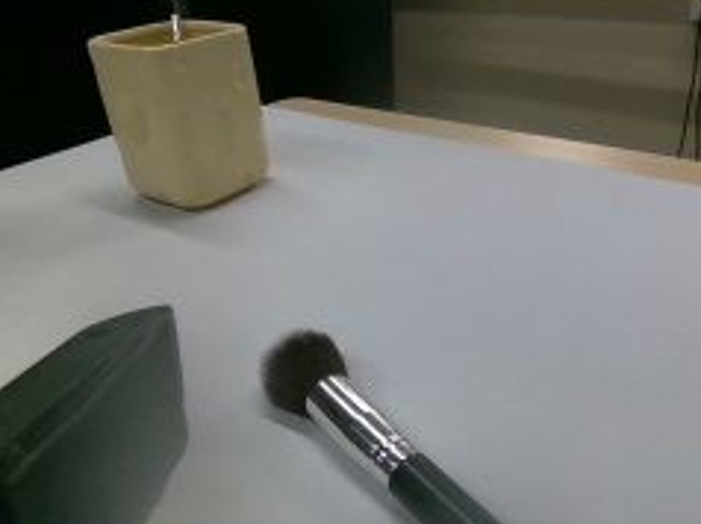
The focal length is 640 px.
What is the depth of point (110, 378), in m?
0.071
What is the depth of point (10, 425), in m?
0.060
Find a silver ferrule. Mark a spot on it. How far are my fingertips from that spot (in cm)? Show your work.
Where the fingertips would meet: pixel (482, 321), depth ≈ 11.2 cm
Silver ferrule: pixel (375, 443), depth ≈ 21.8 cm
Ahead = object depth - fingertip depth = 21.8 - 11.2 = 10.6 cm
Right of the fingertips ≈ -2.8 cm
Down from the fingertips ≈ 4.8 cm
Distance = √(ahead² + right² + down²) = √(10.6² + (-2.8)² + 4.8²) = 12.0 cm
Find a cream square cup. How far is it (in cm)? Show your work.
Location: (178, 89)
Edges: (113, 128), (258, 100)
Apparent size = √((258 - 113)² + (128 - 100)²) = 148 px
Physical size ≈ 9.6 cm
Depth = focal length × physical size / apparent size = 640 × 9.6 / 148 = 41.5 cm
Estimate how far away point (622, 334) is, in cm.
29.0
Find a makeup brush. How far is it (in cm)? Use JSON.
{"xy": [310, 390], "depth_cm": 24.2}
